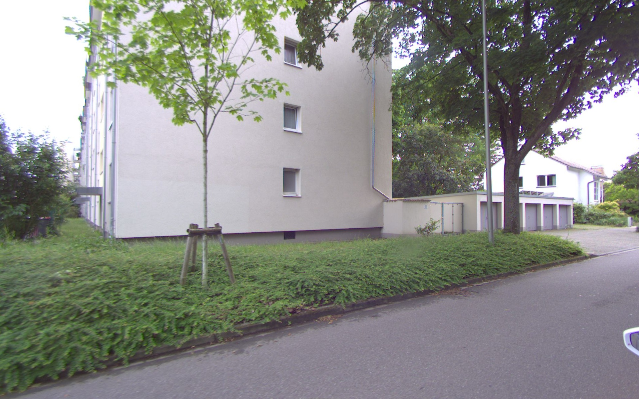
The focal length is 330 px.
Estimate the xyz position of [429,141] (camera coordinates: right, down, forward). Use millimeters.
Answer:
(10635, -5728, 32541)

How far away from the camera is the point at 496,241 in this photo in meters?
9.54

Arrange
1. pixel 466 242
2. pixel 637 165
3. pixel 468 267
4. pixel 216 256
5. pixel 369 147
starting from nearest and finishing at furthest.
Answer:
1. pixel 216 256
2. pixel 468 267
3. pixel 466 242
4. pixel 369 147
5. pixel 637 165

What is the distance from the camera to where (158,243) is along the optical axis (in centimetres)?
1007

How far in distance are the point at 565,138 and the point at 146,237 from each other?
15.6 metres

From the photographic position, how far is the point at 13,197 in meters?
10.1

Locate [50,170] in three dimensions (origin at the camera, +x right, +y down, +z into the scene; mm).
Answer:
(-8687, -979, 10469)

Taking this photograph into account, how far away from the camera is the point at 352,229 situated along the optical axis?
16597 millimetres

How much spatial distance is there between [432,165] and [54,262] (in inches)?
1054

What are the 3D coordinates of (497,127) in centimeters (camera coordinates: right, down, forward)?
(705, -289, 1315)

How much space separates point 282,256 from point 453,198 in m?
16.7

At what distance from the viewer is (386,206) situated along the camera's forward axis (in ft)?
56.8

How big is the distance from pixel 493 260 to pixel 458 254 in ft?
3.46

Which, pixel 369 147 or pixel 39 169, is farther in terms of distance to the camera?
pixel 369 147

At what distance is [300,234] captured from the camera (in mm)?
14644

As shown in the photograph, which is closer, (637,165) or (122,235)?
(122,235)

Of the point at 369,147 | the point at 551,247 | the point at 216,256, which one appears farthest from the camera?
the point at 369,147

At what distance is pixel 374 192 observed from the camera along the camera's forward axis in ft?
56.7

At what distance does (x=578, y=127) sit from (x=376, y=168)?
852 cm

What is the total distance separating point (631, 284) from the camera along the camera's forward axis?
21.4 feet

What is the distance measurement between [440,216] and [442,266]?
12493 mm

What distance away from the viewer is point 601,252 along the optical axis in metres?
11.9

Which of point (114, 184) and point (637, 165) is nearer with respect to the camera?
point (114, 184)
